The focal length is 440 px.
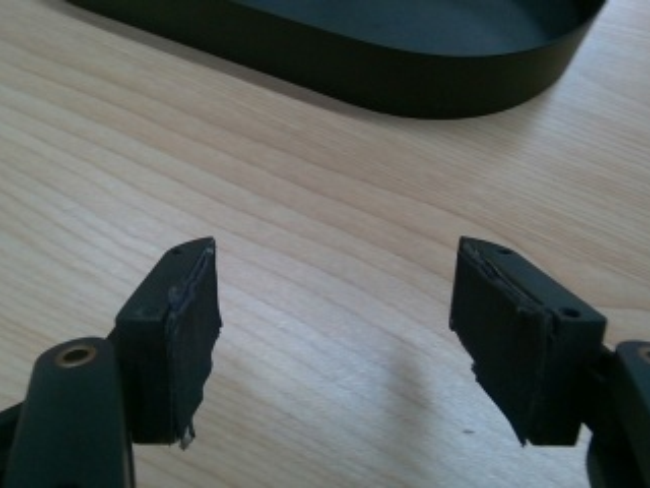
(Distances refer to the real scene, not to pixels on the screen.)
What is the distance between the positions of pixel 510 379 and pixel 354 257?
0.248ft

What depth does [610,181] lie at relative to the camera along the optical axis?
0.169 meters

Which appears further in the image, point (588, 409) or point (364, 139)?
point (364, 139)

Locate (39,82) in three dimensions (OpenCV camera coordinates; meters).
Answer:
(-0.124, -0.070, 0.183)

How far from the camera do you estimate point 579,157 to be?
17.4cm

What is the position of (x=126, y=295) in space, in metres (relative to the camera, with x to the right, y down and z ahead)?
(-0.064, 0.017, 0.138)

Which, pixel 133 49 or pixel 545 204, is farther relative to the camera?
pixel 133 49

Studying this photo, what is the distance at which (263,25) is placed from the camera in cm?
17.0

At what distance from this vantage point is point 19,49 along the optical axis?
19.3cm

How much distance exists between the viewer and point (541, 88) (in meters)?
0.187

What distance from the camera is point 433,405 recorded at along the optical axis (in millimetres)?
127

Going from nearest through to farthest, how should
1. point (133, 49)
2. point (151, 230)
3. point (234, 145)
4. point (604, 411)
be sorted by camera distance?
point (604, 411)
point (151, 230)
point (234, 145)
point (133, 49)

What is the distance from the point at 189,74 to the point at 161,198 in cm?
6.6

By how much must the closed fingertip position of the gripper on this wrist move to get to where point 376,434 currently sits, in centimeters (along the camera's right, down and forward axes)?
(1.2, 4.6, 0.9)

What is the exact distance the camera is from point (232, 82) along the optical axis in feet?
0.613

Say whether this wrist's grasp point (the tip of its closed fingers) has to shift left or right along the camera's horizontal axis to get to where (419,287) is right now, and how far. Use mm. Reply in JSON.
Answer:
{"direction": "right", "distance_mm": 28}

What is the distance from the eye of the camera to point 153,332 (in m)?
0.064

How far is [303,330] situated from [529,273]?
7.1cm

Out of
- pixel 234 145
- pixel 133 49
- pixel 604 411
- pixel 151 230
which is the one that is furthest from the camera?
pixel 133 49

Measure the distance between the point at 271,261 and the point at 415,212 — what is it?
2.12 inches

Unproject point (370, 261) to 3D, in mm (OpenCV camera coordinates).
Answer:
(15, 6, 148)

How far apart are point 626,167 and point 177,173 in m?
0.169

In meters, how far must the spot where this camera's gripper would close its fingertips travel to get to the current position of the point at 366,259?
0.037

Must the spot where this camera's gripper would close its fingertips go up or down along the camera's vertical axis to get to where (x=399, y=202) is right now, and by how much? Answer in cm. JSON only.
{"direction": "up", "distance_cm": 2.1}

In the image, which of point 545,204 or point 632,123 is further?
point 632,123

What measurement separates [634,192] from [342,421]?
0.135 metres

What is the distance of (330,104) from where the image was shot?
0.598 feet
